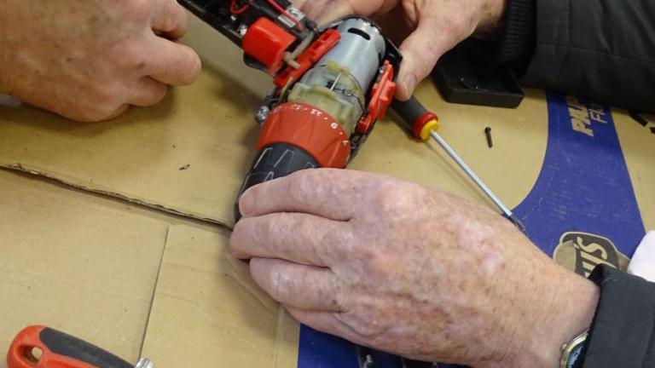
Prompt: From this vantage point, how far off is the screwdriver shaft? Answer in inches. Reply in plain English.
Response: Its depth is about 20.2 inches.

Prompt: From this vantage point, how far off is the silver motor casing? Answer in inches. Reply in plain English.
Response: Its depth is about 18.8 inches.

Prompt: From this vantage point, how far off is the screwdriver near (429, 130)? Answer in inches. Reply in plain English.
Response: Its depth is about 20.6 inches.

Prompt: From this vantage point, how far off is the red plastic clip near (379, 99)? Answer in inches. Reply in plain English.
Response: Its depth is about 18.9 inches.

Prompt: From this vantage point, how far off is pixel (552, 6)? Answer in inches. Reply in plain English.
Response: Its depth is about 22.2 inches.

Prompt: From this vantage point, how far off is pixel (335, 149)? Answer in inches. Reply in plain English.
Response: Its depth is about 17.5 inches.

